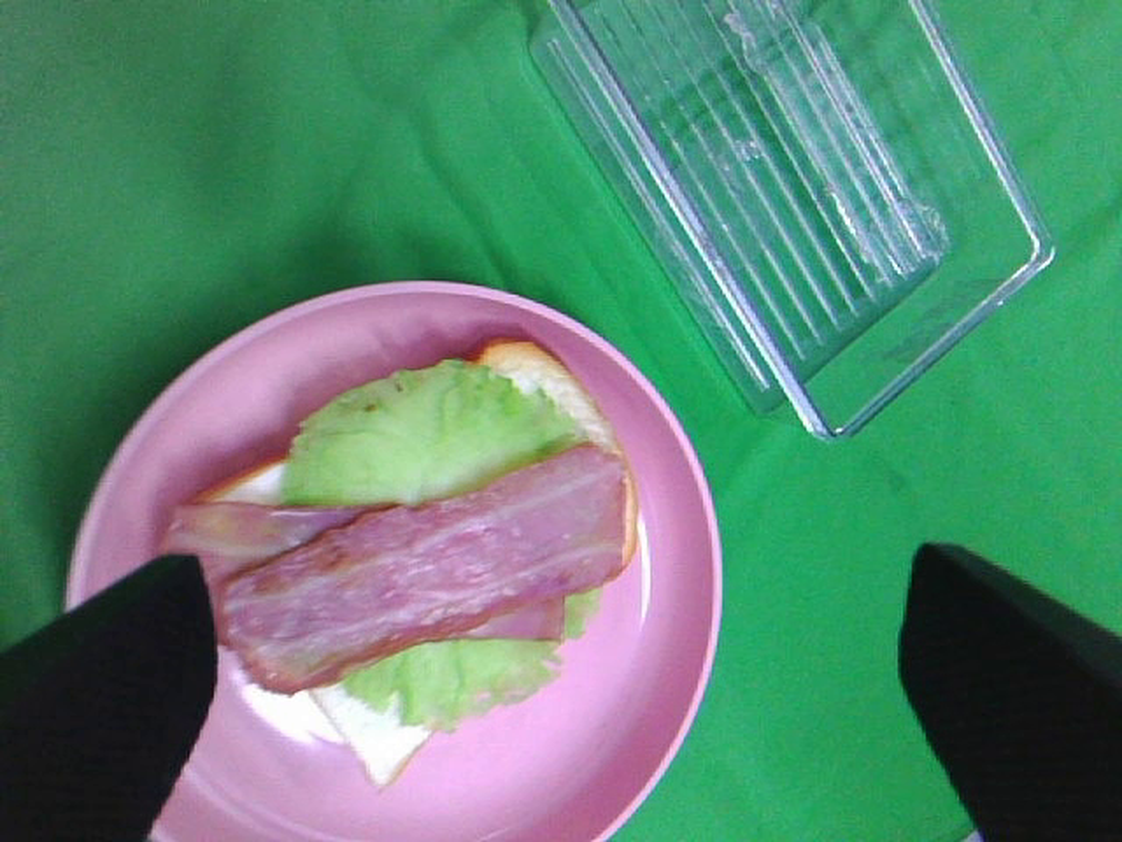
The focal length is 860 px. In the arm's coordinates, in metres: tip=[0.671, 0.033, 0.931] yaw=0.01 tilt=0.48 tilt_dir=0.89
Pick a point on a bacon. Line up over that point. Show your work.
Bacon: pixel (404, 577)
Going straight down, the gripper lands at: (386, 478)
Offset right in the picture ≈ 0.006 m
Offset up in the picture ≈ -0.032 m
Picture right, in the arm's axes = (cos(yaw), sin(yaw)) = (cos(0.01), sin(0.01)) = (1.000, 0.010)
Picture up, in the arm's axes = (-sin(yaw), cos(yaw)) = (-0.010, 1.000)
Move = offset right × picture right + offset up × picture up = 0.006 × (1.000, 0.010) + (-0.032) × (-0.010, 1.000) = (0.006, -0.032) m
Goal = tip + move = (0.671, 0.033) + (0.006, -0.032) = (0.677, 0.001) m
Distance to move = √(0.006² + (-0.032)²) = 0.033 m
Lined up before the move (within 0.02 m)? 0.033 ≥ 0.02, so no
